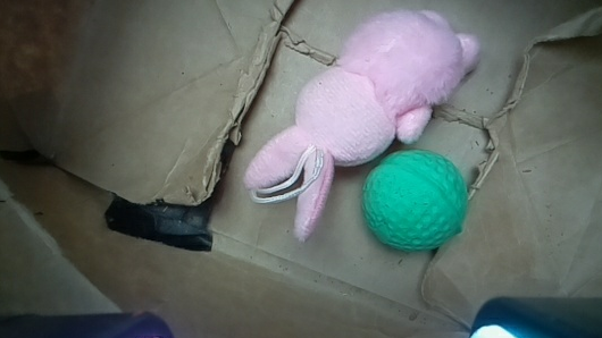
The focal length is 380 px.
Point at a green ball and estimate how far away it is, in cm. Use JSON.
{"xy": [415, 191], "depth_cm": 13.0}
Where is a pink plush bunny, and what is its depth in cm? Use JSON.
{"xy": [402, 62], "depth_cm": 12.2}
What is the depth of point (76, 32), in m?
0.166
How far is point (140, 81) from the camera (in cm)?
16.7
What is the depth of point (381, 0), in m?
0.157
